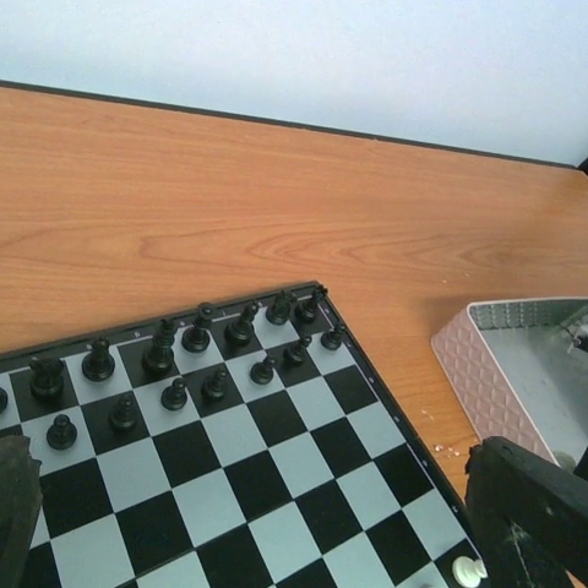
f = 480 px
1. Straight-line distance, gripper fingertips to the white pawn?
9.8 inches
